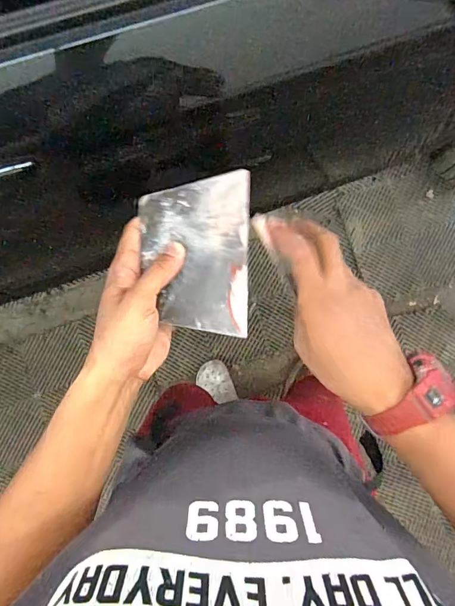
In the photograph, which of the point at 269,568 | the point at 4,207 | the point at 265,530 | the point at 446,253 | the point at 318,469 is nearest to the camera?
the point at 269,568

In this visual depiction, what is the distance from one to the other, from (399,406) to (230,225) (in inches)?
8.20

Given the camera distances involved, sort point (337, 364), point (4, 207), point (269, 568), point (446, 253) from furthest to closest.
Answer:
point (446, 253), point (4, 207), point (337, 364), point (269, 568)

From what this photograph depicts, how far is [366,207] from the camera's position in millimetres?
1467

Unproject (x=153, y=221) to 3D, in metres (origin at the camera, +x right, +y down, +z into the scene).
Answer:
(-0.069, -0.076, 0.392)

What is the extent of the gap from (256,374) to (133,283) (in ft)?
3.86

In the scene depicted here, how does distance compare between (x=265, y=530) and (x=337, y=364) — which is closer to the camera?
(x=265, y=530)

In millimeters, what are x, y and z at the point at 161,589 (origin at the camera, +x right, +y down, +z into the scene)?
(-40, 172, 253)

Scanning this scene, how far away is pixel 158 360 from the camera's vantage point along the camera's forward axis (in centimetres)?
38.6

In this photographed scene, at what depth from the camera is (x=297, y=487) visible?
362 millimetres

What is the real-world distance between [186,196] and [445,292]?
4.543 feet

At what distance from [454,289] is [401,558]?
4.609ft

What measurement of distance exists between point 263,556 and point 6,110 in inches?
34.58

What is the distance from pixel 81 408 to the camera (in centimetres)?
35.2

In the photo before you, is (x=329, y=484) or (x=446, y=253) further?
(x=446, y=253)

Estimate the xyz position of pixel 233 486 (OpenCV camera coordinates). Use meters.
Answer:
(0.005, 0.157, 0.361)

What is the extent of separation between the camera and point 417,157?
134.3 centimetres

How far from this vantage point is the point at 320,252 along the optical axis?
37.1 centimetres

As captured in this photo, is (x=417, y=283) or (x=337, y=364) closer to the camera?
(x=337, y=364)

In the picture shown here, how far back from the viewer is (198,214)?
382mm

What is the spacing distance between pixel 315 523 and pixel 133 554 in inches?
5.34

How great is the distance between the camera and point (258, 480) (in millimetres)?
370

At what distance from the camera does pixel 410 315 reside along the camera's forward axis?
4.959 ft
